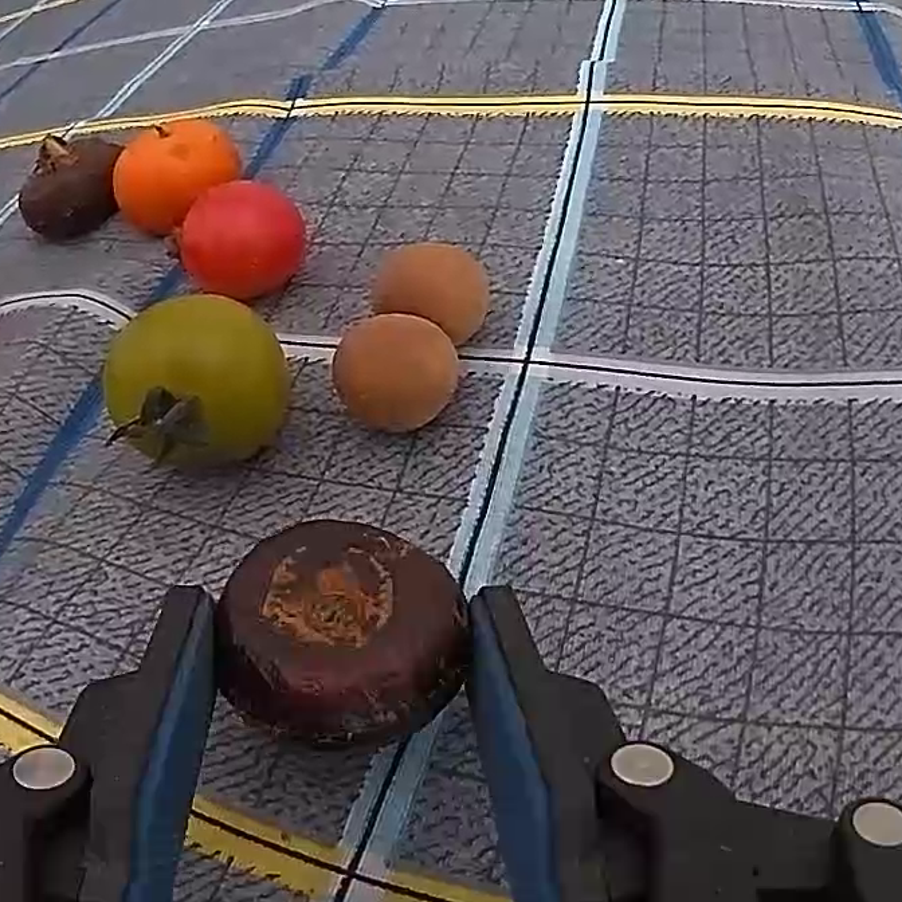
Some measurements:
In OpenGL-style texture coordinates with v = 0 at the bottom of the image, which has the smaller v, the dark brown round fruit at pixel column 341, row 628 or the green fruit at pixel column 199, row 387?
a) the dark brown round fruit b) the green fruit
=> a) the dark brown round fruit
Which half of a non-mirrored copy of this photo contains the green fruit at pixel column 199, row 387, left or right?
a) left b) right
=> a) left
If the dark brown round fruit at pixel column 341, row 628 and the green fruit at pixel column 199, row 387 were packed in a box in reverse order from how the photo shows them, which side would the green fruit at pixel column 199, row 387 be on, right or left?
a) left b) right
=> b) right
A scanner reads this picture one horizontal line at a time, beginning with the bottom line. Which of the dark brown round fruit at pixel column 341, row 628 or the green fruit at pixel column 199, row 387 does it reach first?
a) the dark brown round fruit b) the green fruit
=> a) the dark brown round fruit
